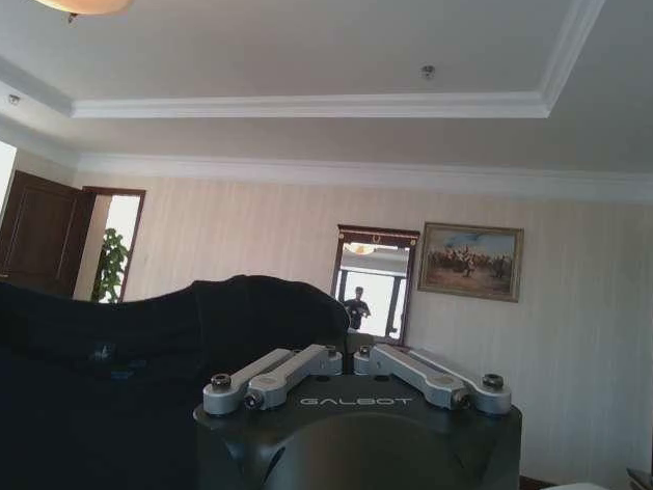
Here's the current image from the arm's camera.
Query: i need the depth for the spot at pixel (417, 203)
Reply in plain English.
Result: In camera coordinates, the spot at pixel (417, 203) has a depth of 364.3 cm.
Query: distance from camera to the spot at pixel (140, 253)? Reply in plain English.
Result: The estimated depth of the spot at pixel (140, 253) from the camera is 441.4 cm.
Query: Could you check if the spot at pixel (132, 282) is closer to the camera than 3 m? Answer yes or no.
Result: No.
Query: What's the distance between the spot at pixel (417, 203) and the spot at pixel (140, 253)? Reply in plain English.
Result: The segment joining the spot at pixel (417, 203) and the spot at pixel (140, 253) has a length of 298.6 cm.
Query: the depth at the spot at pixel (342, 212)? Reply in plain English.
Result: Seen from the camera, the spot at pixel (342, 212) lies at a depth of 383.2 cm.
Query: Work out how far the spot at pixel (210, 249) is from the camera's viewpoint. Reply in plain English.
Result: The spot at pixel (210, 249) appears at a camera distance of 416.7 cm.
